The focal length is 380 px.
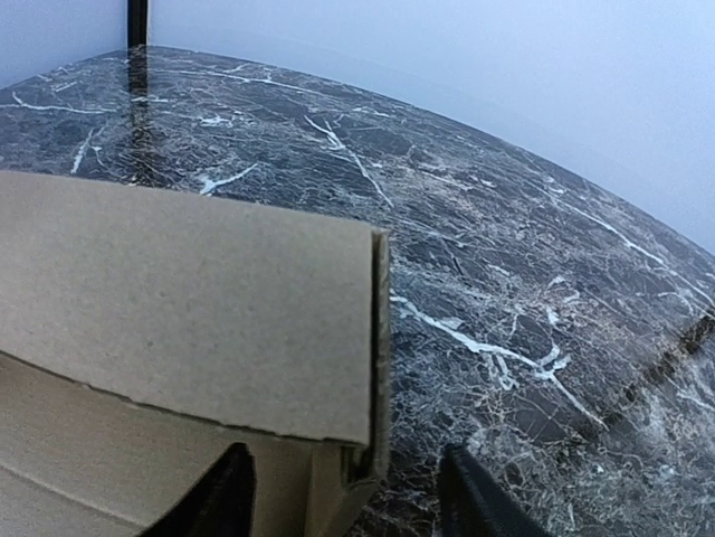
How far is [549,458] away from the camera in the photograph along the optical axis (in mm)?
141

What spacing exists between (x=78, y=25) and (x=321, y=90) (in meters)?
0.484

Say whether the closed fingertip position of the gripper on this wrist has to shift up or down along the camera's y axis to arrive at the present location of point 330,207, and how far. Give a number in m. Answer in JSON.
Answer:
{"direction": "up", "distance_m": 0.093}

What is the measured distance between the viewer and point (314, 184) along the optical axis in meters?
0.270

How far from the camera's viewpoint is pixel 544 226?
0.984 ft

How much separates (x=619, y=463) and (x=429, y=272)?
5.99 inches

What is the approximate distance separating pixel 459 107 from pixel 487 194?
0.773 ft

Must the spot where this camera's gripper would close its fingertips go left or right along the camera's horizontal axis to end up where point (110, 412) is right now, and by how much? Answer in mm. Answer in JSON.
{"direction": "left", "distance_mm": 91}

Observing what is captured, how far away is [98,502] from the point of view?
0.094 meters

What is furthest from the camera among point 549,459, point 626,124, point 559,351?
point 626,124

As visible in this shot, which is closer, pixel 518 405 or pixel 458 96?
pixel 518 405

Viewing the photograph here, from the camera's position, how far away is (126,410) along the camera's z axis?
0.123 meters

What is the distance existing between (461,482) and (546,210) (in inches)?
12.46

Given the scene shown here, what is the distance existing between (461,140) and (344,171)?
0.196 metres

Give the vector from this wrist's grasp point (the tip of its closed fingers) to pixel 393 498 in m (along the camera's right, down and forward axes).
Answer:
(0.017, 0.031, 0.028)

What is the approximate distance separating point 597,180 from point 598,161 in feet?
0.093

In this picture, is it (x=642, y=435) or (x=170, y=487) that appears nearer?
(x=170, y=487)

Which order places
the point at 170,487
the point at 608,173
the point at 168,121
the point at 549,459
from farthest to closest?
1. the point at 608,173
2. the point at 168,121
3. the point at 549,459
4. the point at 170,487

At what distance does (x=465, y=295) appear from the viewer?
21.1cm

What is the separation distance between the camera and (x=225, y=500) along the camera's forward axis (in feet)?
0.232

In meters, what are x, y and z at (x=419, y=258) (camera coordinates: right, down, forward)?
(0.044, -0.007, 0.228)

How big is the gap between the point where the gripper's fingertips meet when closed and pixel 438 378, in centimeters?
8.3

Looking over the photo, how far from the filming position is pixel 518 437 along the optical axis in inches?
5.82

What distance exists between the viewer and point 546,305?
220 millimetres

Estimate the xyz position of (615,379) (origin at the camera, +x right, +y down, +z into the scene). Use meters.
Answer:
(0.159, 0.065, 0.183)

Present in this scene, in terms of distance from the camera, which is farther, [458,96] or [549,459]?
[458,96]

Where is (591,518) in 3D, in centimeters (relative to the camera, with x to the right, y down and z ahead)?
(10.7, 10.8, 11.9)
